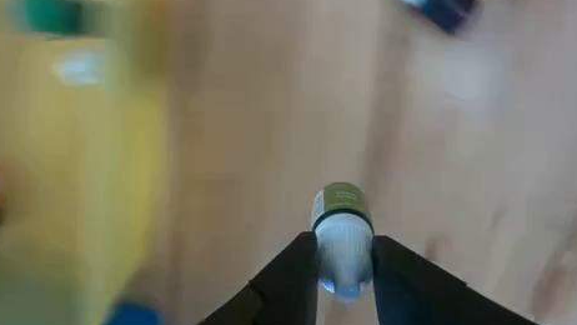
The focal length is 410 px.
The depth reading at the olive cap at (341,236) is 108 mm.
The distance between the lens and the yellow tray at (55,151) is 232 mm.
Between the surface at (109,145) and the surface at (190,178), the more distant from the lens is the surface at (190,178).
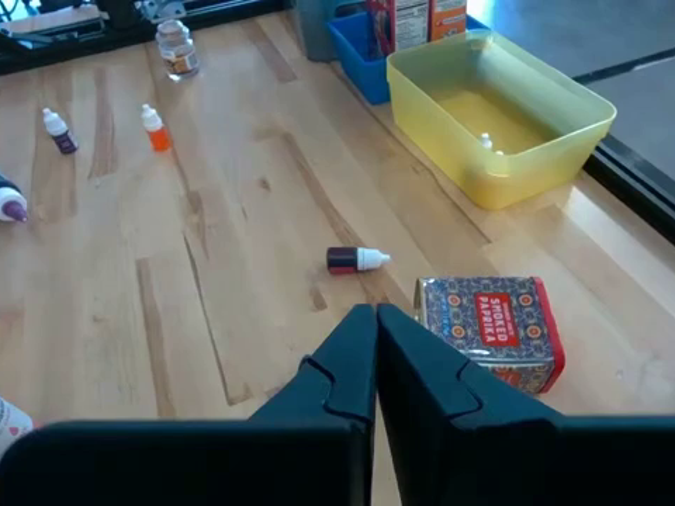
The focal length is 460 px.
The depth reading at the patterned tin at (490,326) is 275 mm.
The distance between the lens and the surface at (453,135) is 387 mm.
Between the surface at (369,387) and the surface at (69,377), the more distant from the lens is the surface at (69,377).
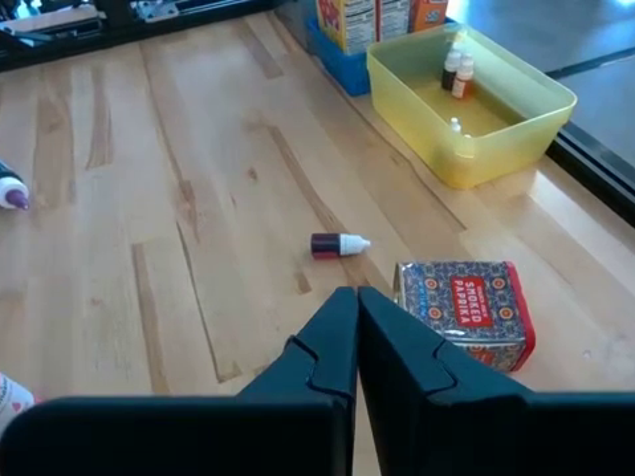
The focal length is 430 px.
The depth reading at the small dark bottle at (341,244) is 352 mm.
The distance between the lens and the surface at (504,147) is 367 mm.
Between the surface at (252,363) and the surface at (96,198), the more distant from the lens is the surface at (96,198).
